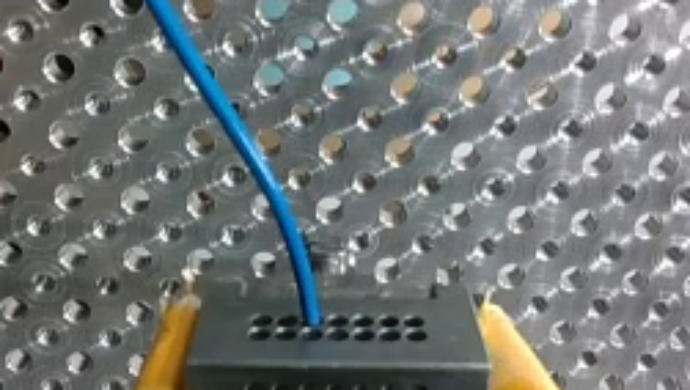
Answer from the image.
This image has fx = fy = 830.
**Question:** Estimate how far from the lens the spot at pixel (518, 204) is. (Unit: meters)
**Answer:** 0.261 meters

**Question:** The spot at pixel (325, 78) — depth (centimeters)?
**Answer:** 24.3 centimeters

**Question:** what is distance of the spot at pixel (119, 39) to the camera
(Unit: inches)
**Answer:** 9.3 inches

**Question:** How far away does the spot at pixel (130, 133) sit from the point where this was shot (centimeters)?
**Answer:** 24.8 centimeters

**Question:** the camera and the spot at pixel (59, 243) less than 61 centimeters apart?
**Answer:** Yes

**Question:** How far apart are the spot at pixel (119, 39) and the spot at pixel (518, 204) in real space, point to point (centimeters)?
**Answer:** 13.0 centimeters

